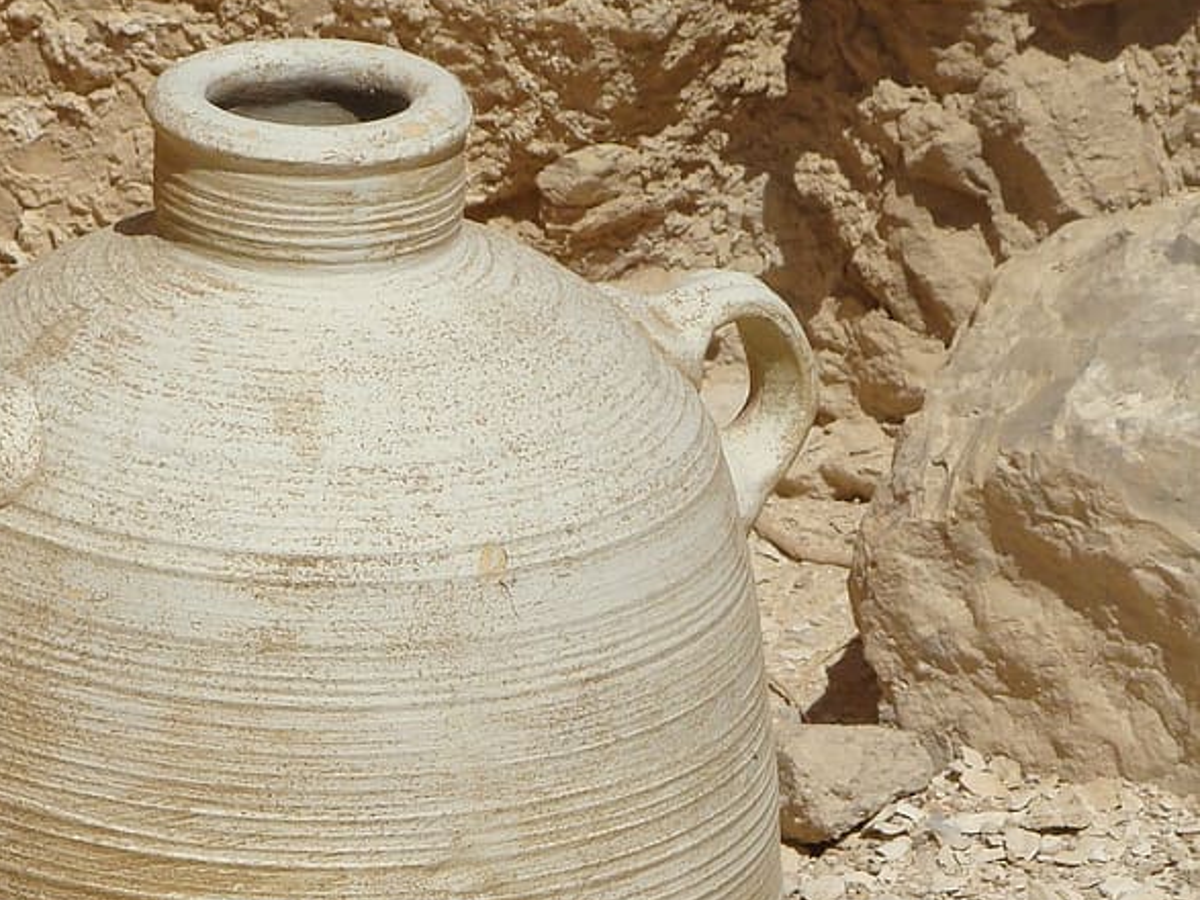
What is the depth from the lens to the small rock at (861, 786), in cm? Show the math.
Edge pixels: (777, 769), (940, 769)
Actual size parallel to the image plane ≈ 27.8 cm
Size in pixels = 940 - 777 = 163 px
Focal length ≈ 3120 px
Depth = focal length × actual size / size in pixels = 3120 × 27.8 / 163 = 532.1 cm
